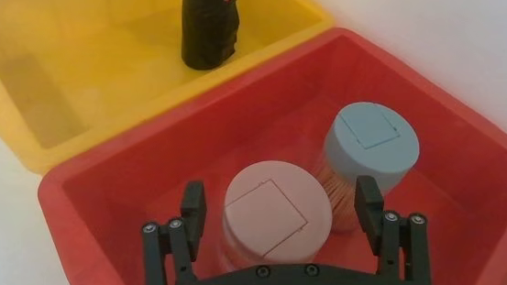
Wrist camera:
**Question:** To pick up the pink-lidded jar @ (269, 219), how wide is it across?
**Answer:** 48 mm

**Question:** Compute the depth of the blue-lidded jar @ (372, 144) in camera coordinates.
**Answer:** 197 mm

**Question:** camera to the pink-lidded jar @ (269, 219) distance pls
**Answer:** 156 mm

